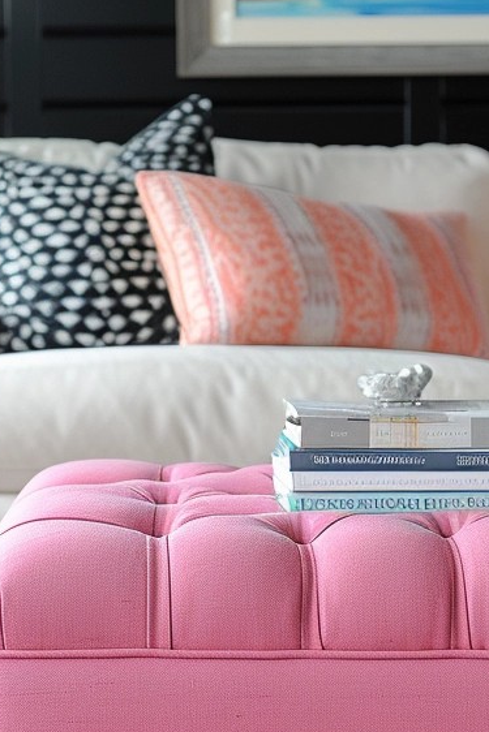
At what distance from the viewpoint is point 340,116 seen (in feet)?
12.6

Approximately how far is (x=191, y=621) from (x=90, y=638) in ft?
0.32

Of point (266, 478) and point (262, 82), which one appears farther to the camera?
point (262, 82)

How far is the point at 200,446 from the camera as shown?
2.72 m

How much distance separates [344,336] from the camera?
2.95 metres

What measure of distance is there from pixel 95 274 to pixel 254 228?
1.01 feet

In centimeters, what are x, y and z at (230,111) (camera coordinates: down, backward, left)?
(-59, -385, 3)

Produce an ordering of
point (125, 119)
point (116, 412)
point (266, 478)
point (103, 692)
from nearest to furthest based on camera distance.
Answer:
point (103, 692)
point (266, 478)
point (116, 412)
point (125, 119)

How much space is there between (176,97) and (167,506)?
208 centimetres

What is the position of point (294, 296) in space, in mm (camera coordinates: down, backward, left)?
(-124, -2928, -87)

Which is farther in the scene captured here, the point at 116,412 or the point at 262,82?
the point at 262,82

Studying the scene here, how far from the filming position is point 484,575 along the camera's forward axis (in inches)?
63.7

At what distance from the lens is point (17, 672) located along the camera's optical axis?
1569mm

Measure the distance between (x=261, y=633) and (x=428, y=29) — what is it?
2494mm

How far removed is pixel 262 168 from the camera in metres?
3.42

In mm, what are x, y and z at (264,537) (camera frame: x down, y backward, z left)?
(169, -1627, -19)

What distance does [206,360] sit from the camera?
2762 millimetres

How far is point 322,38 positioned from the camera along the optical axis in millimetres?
3813

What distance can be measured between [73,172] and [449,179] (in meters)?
0.81

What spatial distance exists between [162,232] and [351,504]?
133cm

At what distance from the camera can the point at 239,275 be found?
115 inches

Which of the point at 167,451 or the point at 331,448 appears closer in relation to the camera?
the point at 331,448

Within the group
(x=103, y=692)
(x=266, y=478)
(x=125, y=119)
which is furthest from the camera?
(x=125, y=119)
